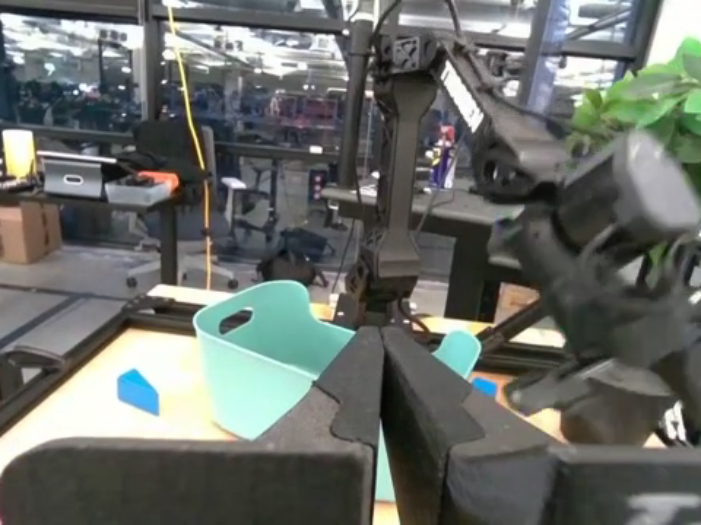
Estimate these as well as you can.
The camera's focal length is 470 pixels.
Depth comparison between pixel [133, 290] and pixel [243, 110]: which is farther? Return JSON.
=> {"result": "pixel [243, 110]"}
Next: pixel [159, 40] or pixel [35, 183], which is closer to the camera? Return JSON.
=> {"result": "pixel [35, 183]"}
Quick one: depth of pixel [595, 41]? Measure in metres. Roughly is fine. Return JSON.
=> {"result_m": 3.1}
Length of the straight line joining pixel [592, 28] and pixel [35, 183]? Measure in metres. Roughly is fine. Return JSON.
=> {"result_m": 3.3}
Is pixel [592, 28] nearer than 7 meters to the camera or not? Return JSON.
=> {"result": true}
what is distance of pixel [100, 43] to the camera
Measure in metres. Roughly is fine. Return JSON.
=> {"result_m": 3.2}
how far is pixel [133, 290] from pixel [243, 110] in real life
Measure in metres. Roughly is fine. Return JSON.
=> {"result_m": 1.5}
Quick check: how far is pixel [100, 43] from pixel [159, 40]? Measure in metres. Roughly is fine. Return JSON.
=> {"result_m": 0.4}
